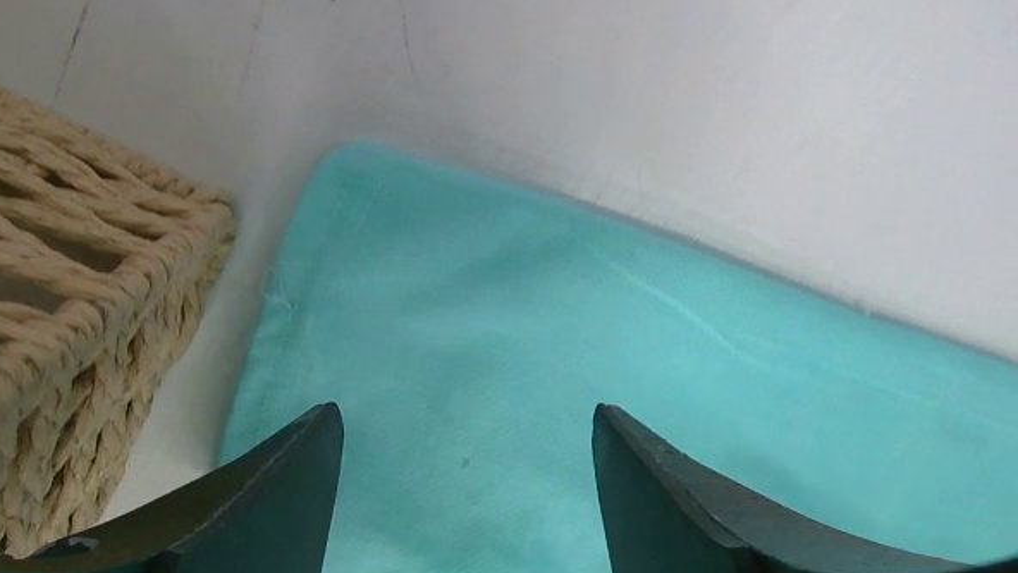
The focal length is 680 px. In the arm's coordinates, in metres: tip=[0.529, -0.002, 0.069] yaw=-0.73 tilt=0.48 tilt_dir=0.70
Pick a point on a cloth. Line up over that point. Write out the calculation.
Cloth: pixel (465, 310)
Going straight down, the gripper lands at: (453, 327)
Error right in the picture ≈ 0.003 m
Error up in the picture ≈ 0.005 m
Picture right, in the arm's axes = (cos(yaw), sin(yaw)) = (cos(-0.73), sin(-0.73)) = (0.745, -0.667)
Picture up, in the arm's axes = (-sin(yaw), cos(yaw)) = (0.667, 0.745)
Move = error right · picture right + error up · picture up = 0.003 · (0.745, -0.667) + 0.005 · (0.667, 0.745) = (0.006, 0.002) m
New position = tip + move = (0.529, -0.002) + (0.006, 0.002) = (0.535, 0.000) m
Distance to move = √(0.006² + 0.002²) = 0.006 m
Already lined up (within 0.02 m)? 0.006 < 0.02, so yes
